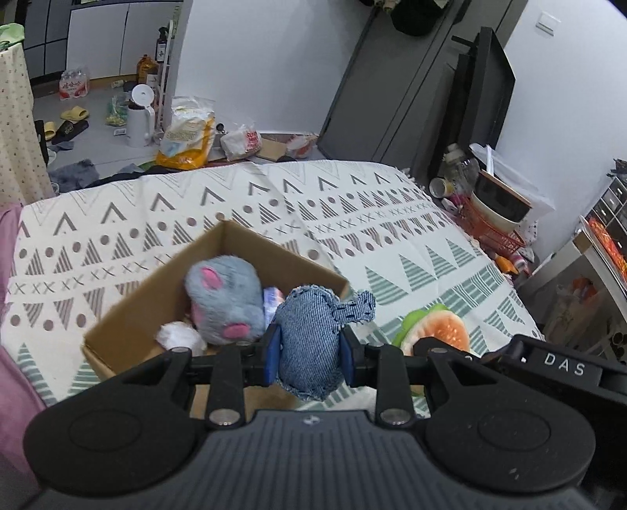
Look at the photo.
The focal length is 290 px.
Question: hey which is further back, pixel (495, 124) or pixel (282, 456)
Answer: Pixel (495, 124)

Question: distance camera pixel (463, 76)
Answer: Around 0.615 m

Question: Please give distance of pixel (263, 469) from pixel (282, 456).
Answer: Around 0.005 m

Question: Give me the depth of pixel (352, 243).
Answer: Around 0.479 m

